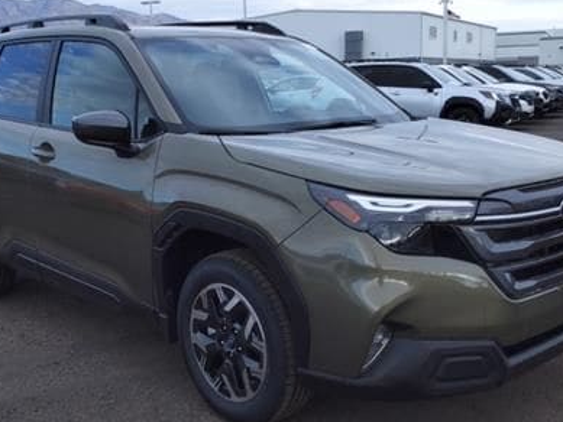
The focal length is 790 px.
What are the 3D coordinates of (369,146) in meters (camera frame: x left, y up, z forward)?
(-0.40, 0.29, 3.52)

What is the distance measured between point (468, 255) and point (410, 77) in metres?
15.1

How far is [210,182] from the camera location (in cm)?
348

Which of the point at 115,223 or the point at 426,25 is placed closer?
the point at 115,223

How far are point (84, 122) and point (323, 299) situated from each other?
1497 mm

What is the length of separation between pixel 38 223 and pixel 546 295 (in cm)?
294

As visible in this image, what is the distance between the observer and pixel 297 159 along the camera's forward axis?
324 centimetres

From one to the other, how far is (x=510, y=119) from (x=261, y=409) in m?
15.9

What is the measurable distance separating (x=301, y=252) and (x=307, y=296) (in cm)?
18

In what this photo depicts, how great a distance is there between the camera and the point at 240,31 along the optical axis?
15.8ft

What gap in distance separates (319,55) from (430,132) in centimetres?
128

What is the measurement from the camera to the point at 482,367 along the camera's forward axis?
2.97 metres

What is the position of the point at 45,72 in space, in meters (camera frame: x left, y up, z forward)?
(1.40, 0.82, 4.72)

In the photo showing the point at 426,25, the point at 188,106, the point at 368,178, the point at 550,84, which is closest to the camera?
the point at 368,178

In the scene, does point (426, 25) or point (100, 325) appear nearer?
point (100, 325)

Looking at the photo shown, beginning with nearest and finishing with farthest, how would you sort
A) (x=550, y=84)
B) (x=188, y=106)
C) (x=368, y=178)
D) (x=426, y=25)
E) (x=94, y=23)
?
(x=368, y=178), (x=188, y=106), (x=94, y=23), (x=550, y=84), (x=426, y=25)

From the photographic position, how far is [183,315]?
3721mm

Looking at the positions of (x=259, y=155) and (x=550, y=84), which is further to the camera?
(x=550, y=84)

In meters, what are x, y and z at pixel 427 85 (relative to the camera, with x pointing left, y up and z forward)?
(-3.22, 2.75, 17.26)

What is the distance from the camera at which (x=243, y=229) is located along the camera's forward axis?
3.30 m

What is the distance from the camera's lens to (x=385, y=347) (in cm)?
297

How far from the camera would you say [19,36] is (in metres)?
5.18

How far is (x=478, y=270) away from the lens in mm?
2945
